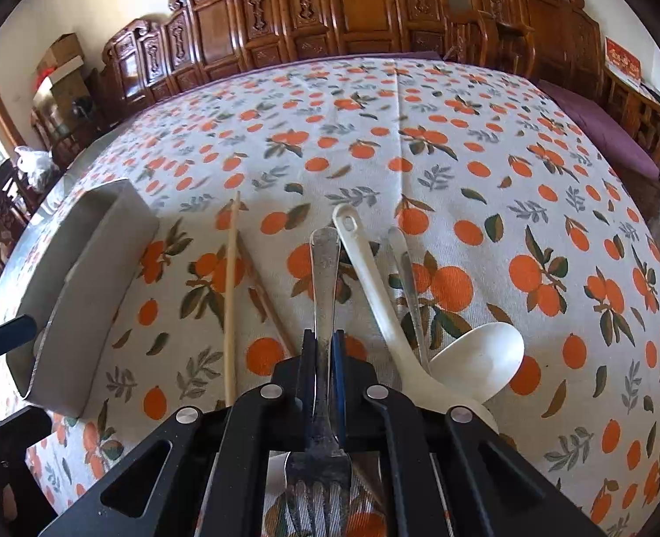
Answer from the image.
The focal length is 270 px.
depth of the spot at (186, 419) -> About 60 mm
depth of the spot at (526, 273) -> About 135 mm
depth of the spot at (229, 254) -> About 177 mm
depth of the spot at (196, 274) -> About 173 mm
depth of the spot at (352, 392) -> About 80 mm
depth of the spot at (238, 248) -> About 180 mm
